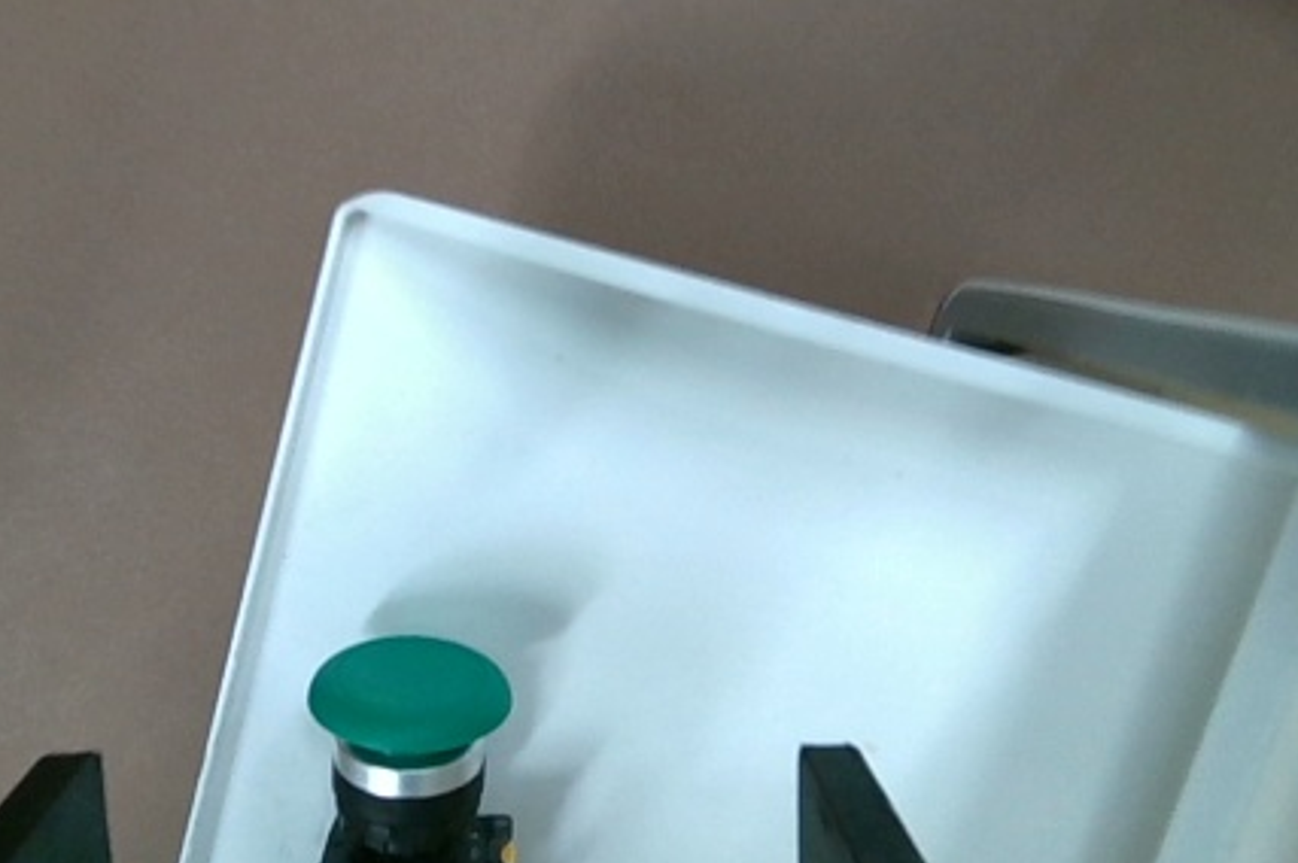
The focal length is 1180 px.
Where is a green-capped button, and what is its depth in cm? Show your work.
Position in the image: (405, 700)
Opposite edges: (308, 701), (509, 701)
Apparent span = 509 - 308 = 201 px
Physical span ~ 3.6 cm
Distance from the camera = focal length * physical span / apparent span = 1180 * 3.6 / 201 = 21.1 cm
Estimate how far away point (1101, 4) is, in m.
0.301
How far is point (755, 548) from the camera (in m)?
0.232
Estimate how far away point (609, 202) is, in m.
0.311
